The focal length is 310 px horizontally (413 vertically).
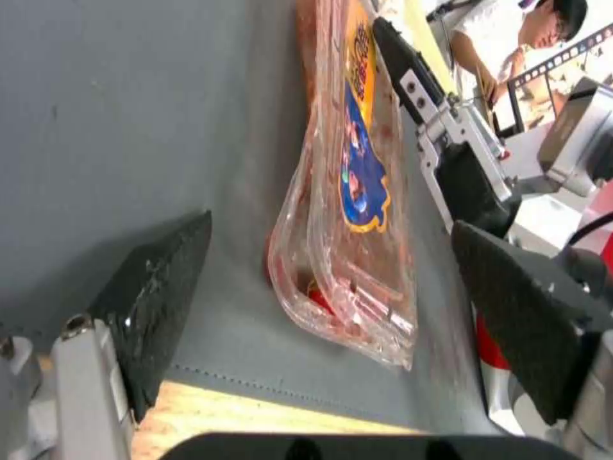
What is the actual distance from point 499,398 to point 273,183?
1.126 feet

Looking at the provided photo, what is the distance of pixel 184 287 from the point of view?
0.10 m

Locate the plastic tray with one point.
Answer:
[345,212]

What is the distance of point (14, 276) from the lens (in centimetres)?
8.1

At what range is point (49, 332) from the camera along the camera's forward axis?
0.08 metres

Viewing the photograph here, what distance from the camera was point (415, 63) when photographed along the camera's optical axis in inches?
7.83

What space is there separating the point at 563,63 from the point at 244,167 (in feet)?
5.36

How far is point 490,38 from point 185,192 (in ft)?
7.33

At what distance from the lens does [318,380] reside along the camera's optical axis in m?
0.16

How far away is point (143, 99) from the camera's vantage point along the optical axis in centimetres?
11.5

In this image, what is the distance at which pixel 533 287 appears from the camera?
0.272ft

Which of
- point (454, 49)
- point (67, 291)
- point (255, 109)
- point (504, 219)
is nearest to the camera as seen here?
point (67, 291)

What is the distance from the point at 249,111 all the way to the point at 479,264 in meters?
0.12

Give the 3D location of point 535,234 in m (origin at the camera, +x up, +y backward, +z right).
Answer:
(-0.002, -0.190, 0.140)

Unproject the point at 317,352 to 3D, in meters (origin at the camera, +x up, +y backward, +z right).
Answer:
(-0.048, -0.165, 0.006)

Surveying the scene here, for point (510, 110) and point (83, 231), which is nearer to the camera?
point (83, 231)

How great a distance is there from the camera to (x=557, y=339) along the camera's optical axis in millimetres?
76

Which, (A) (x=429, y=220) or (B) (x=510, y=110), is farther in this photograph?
(B) (x=510, y=110)
